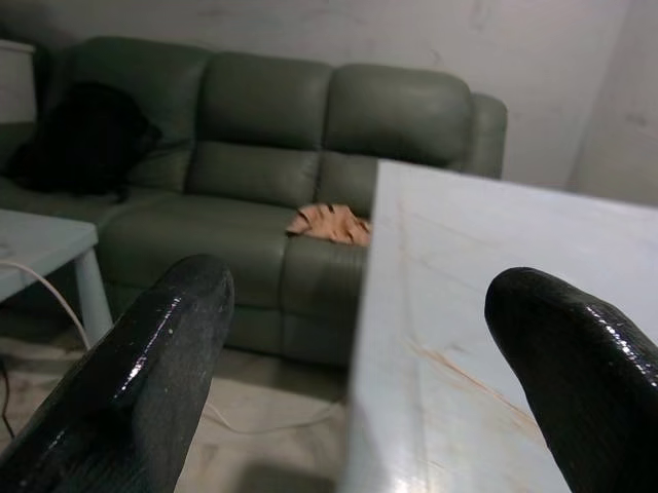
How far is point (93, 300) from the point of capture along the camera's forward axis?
3.654 ft

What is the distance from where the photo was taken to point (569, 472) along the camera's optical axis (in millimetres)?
74

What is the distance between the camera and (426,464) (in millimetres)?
199

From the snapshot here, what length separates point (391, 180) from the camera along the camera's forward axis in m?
0.736

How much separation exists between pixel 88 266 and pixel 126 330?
1.167 m

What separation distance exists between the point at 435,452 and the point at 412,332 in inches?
4.16

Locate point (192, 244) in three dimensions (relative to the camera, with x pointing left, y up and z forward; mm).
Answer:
(380, 2, 1144)

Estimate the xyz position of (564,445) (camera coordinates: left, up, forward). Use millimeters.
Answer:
(-42, -36, 75)

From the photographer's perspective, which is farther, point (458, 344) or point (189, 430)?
point (458, 344)

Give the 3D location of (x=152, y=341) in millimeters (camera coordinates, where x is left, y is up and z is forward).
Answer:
(28, -15, 65)

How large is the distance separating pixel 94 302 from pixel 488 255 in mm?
1053

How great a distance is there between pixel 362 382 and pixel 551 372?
0.587 feet

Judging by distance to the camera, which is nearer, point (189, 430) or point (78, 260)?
point (189, 430)

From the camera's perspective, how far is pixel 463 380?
10.22 inches

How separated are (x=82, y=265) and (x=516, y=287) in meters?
1.182

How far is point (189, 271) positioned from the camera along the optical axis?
0.288ft

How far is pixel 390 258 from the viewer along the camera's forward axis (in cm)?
42.1

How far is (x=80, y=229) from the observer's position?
1.024m

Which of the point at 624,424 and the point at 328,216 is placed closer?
the point at 624,424

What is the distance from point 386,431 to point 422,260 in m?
0.237

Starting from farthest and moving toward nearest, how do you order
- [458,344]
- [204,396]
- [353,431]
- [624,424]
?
[458,344] → [353,431] → [204,396] → [624,424]

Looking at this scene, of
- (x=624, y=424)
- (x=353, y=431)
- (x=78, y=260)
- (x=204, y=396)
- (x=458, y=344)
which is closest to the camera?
(x=624, y=424)

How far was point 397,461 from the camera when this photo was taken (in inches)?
7.84
